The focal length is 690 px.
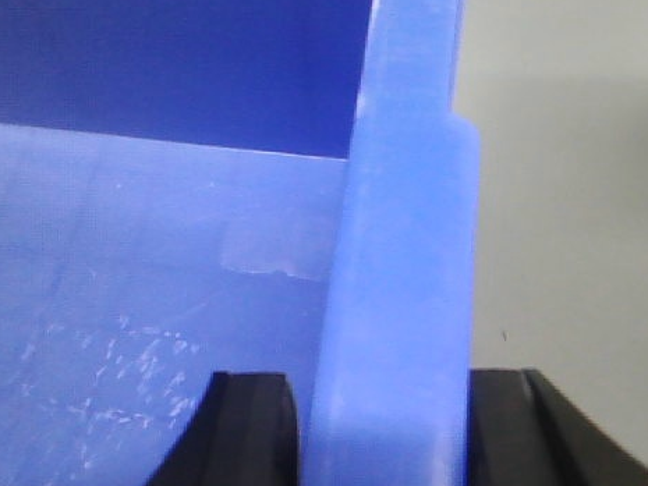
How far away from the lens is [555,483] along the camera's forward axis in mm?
84

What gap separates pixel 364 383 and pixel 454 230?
0.089 feet

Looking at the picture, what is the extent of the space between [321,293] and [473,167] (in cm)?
22.7

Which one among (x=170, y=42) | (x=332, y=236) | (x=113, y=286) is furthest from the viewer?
(x=332, y=236)

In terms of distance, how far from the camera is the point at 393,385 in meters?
0.104

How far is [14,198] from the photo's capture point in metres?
0.327

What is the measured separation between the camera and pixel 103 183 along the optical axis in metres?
0.319

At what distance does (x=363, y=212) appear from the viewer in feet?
0.343

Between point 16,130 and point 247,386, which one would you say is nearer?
point 247,386

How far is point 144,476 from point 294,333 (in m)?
0.088

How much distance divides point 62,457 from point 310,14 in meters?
0.181

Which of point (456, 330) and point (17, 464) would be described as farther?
point (17, 464)

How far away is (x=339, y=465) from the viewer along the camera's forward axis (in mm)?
100

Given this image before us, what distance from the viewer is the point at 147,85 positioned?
274 millimetres

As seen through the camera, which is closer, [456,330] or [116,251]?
[456,330]

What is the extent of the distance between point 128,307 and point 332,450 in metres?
0.202

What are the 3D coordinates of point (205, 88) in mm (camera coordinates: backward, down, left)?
(-267, -59, 45)

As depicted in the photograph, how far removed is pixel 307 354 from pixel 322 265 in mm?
44

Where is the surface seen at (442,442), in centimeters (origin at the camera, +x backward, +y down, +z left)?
(-9.7, 2.8, -1.7)

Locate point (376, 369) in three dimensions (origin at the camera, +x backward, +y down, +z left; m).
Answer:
(-0.106, 0.020, -0.008)

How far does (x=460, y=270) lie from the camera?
10.2 cm

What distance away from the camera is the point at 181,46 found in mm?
241

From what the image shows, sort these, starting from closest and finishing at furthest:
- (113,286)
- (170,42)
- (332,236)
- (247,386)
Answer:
1. (247,386)
2. (170,42)
3. (113,286)
4. (332,236)
